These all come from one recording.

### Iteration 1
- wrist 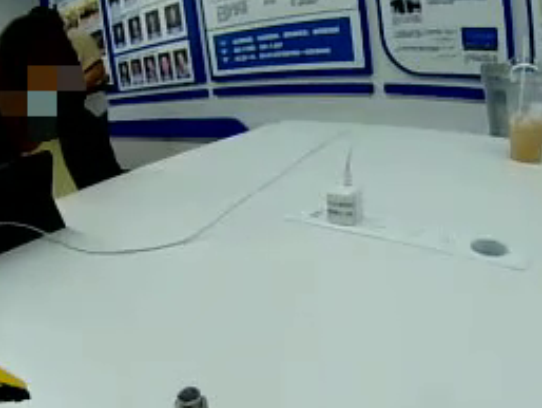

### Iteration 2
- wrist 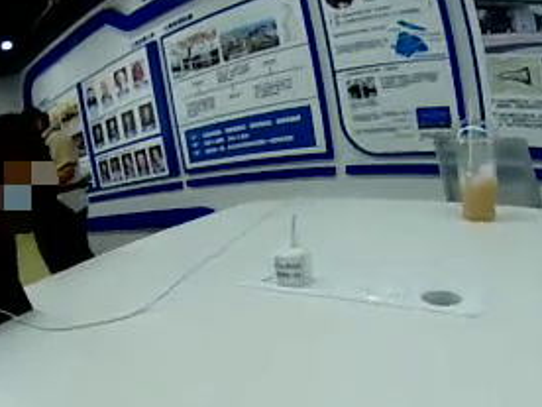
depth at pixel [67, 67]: 359.7cm
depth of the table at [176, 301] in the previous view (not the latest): 38.0cm
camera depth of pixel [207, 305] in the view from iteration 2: 44.6cm
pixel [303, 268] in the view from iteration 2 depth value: 45.8cm
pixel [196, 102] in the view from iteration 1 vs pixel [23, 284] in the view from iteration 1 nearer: pixel [23, 284] in the view from iteration 1
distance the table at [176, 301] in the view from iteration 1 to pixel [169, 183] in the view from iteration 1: 40.5cm
